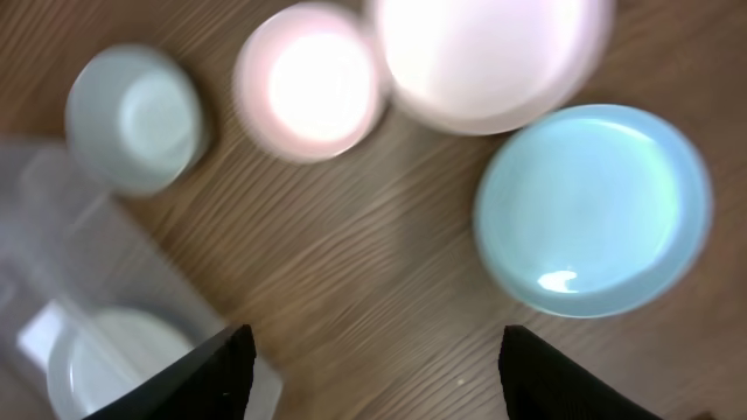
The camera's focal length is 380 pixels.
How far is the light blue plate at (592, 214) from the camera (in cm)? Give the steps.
True span ≈ 19.6 cm
Edge pixels: (476, 211), (711, 211)
Span in the image = 711 - 476 = 235 px
Depth = focal length × true span / span in the image = 380 × 19.6 / 235 = 31.7 cm
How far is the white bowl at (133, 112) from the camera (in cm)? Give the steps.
True span ≈ 12.5 cm
Edge pixels: (86, 168), (182, 72)
Span in the image = √((182 - 86)² + (168 - 72)²) = 136 px
Depth = focal length × true span / span in the image = 380 × 12.5 / 136 = 34.9 cm
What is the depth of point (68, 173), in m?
0.39
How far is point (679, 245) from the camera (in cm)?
33.0
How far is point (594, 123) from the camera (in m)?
0.33
